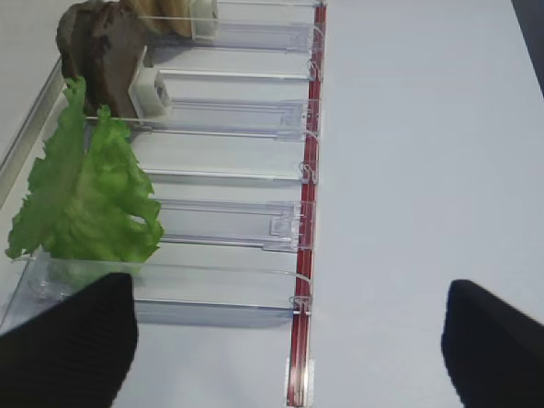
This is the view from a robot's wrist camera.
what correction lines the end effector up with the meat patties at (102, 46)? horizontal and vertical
5.1in left and 2.2in up in the gripper's own frame.
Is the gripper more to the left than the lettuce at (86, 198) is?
No.
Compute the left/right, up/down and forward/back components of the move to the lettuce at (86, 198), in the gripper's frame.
The hand-frame displacement from the fingertips to the lettuce at (86, 198) is 4.9in left, 1.0in down and 5.8in forward.
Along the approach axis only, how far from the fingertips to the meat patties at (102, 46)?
The meat patties at (102, 46) are 8.6in ahead.
